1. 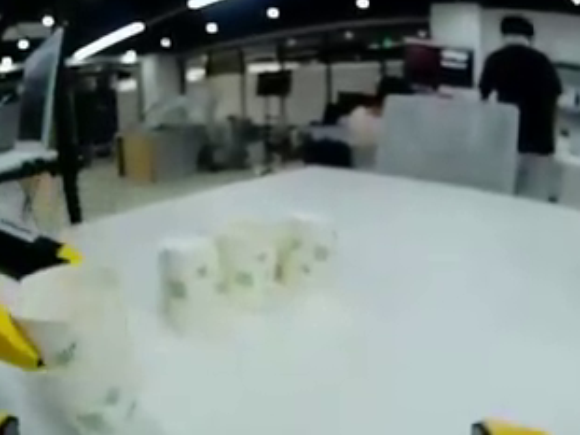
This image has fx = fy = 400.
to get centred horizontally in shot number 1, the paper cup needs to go right.
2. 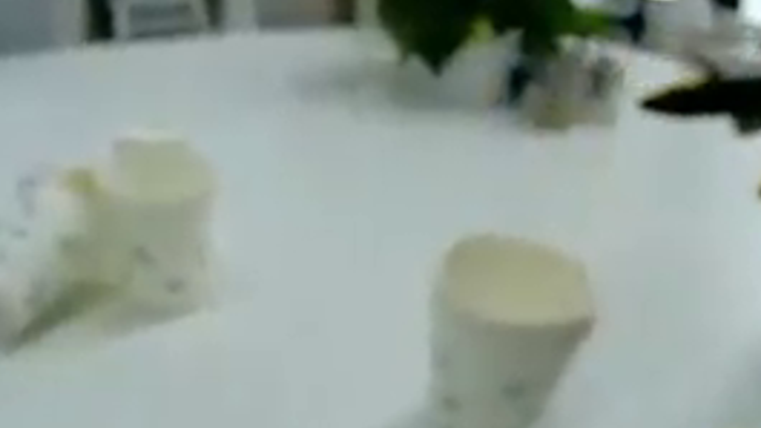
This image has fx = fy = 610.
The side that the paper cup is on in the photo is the left.
